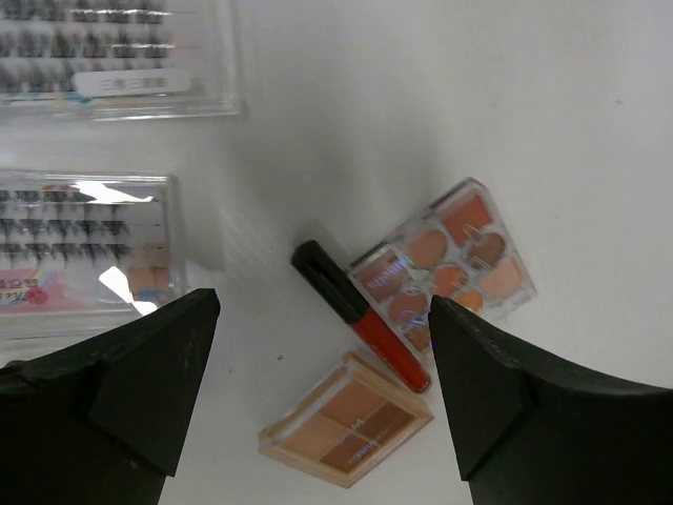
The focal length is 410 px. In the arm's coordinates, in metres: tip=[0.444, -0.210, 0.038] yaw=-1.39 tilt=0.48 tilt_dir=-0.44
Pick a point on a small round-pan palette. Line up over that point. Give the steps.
Small round-pan palette: pixel (454, 251)
Where the gripper would land: (309, 279)
Error right in the picture ≈ 0.066 m
Error up in the picture ≈ 0.001 m
Picture right, in the arm's axes = (cos(yaw), sin(yaw)) = (cos(-1.39), sin(-1.39)) = (0.180, -0.984)
Picture up, in the arm's axes = (-sin(yaw), cos(yaw)) = (0.984, 0.180)
Move = error right × picture right + error up × picture up = 0.066 × (0.180, -0.984) + 0.001 × (0.984, 0.180) = (0.013, -0.065) m
New position = tip + move = (0.444, -0.210) + (0.013, -0.065) = (0.457, -0.275) m
Length of the move = √(0.013² + (-0.065)²) = 0.066 m
Lined up already (within 0.02 m)? 0.066 ≥ 0.02, so no
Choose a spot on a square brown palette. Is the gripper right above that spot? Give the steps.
Square brown palette: pixel (355, 418)
Where the gripper would land: (309, 279)
Error right in the picture ≈ 0.023 m
Error up in the picture ≈ -0.091 m
Picture right, in the arm's axes = (cos(yaw), sin(yaw)) = (cos(-1.39), sin(-1.39)) = (0.180, -0.984)
Picture up, in the arm's axes = (-sin(yaw), cos(yaw)) = (0.984, 0.180)
Move = error right × picture right + error up × picture up = 0.023 × (0.180, -0.984) + (-0.091) × (0.984, 0.180) = (-0.085, -0.039) m
New position = tip + move = (0.444, -0.210) + (-0.085, -0.039) = (0.359, -0.249) m
Length of the move = √((-0.085)² + (-0.039)²) = 0.094 m
Lined up (within 0.02 m)? 0.094 ≥ 0.02, so no
